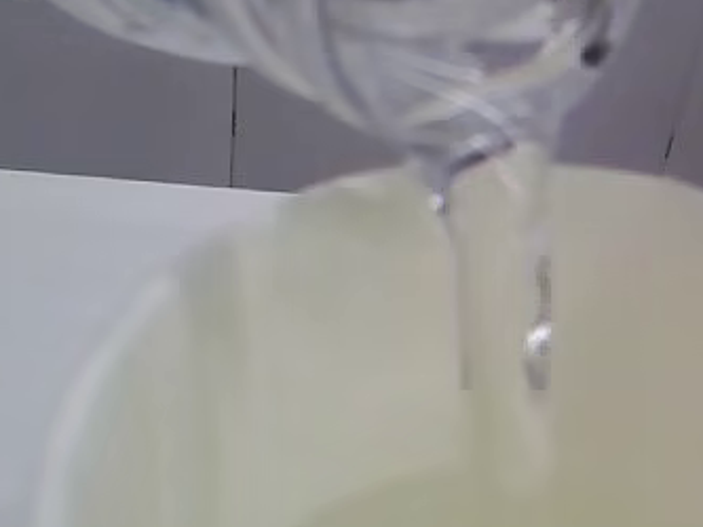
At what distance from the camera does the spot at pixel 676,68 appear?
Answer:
5.5 ft
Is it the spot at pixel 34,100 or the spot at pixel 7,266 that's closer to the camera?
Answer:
the spot at pixel 7,266
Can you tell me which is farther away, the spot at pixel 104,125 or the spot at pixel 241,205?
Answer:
the spot at pixel 104,125
